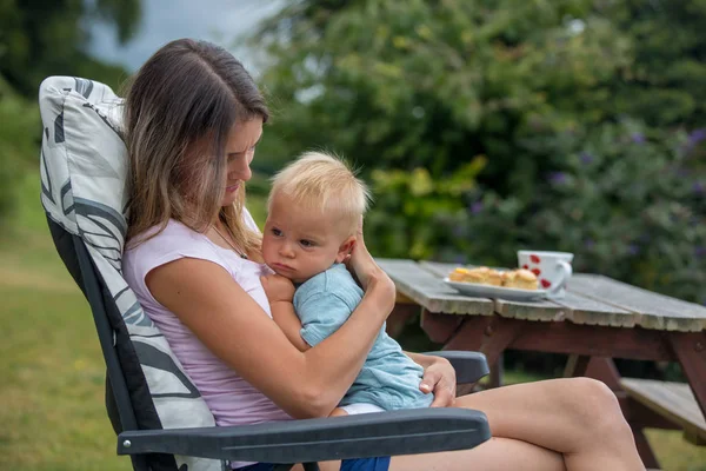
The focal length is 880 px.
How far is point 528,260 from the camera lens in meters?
2.92

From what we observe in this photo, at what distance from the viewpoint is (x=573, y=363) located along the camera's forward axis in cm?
317

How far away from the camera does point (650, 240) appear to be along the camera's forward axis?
5.69 metres

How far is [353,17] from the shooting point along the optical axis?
748 cm

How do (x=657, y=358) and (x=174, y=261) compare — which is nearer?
(x=174, y=261)

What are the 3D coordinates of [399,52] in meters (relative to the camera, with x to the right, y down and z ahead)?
(0.38, -1.49, 7.18)

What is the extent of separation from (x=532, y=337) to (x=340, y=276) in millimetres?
947

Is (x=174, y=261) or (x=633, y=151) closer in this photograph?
(x=174, y=261)

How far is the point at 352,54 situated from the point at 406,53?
0.50 m

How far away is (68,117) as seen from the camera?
1736 mm

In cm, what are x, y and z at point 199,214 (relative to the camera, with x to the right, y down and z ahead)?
(-31, -4, 179)

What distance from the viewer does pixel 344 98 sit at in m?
6.97

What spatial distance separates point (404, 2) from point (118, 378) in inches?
236

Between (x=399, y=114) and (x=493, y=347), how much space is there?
4.17 meters

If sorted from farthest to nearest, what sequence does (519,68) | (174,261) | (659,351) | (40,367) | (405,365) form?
(519,68) → (40,367) → (659,351) → (405,365) → (174,261)

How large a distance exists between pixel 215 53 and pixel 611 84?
5904mm

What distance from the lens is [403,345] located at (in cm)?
555

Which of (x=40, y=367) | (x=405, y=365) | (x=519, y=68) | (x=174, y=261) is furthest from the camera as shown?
(x=519, y=68)

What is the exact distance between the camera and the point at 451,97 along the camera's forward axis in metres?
6.45

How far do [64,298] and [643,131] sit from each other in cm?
552

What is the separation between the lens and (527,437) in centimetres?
198

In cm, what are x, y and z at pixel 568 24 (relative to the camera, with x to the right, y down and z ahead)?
(184, -180, 753)

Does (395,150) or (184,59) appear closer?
(184,59)
